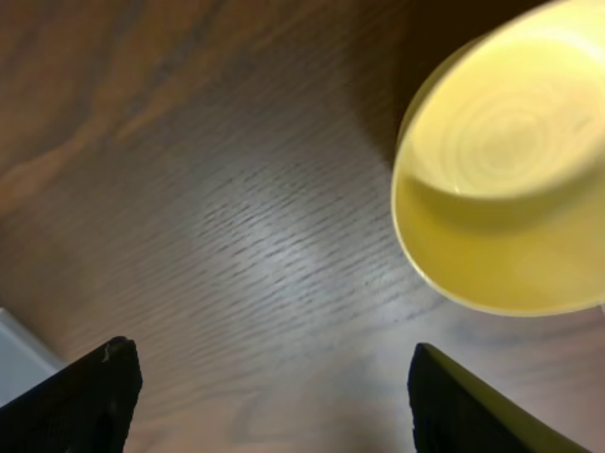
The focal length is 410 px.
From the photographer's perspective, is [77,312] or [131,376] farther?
[77,312]

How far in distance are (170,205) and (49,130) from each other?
66 millimetres

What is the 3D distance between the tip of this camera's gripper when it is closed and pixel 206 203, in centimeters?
12.4

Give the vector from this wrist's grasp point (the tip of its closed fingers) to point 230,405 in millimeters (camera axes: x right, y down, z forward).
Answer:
(-42, 88, 181)

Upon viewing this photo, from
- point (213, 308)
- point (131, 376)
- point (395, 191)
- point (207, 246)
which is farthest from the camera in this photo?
point (213, 308)

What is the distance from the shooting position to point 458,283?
178 millimetres

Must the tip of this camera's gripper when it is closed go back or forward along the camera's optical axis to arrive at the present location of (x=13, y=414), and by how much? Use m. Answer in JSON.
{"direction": "back", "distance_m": 0.033}

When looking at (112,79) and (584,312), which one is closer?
(112,79)

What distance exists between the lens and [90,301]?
0.231m

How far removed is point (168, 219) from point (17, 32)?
0.342 feet

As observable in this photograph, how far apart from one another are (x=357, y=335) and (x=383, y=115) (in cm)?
12.9

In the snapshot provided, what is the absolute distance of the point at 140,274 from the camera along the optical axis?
0.223 metres

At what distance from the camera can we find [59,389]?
0.070 metres

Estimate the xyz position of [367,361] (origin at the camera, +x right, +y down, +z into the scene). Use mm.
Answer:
(39, 83, 255)

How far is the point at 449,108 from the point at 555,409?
0.218 m

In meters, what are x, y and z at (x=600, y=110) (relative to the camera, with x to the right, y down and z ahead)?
(0.125, -0.049, 0.182)

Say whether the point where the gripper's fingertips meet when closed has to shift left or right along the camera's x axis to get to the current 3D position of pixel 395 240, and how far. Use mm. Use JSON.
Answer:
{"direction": "right", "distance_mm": 55}

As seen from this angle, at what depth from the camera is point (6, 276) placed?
0.729 ft

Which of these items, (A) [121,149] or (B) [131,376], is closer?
(B) [131,376]

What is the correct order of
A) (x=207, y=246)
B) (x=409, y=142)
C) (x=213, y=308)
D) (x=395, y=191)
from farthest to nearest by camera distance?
(x=213, y=308) > (x=207, y=246) > (x=409, y=142) > (x=395, y=191)

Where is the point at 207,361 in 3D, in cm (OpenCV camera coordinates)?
(-6.1, 8.6, 25.5)

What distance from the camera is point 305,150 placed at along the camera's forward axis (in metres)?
0.190

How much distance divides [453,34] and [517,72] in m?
0.032

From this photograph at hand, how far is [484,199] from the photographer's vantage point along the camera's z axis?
0.661 feet

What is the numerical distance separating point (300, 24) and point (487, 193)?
115 millimetres

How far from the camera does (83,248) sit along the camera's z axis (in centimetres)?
21.4

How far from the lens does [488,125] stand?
185mm
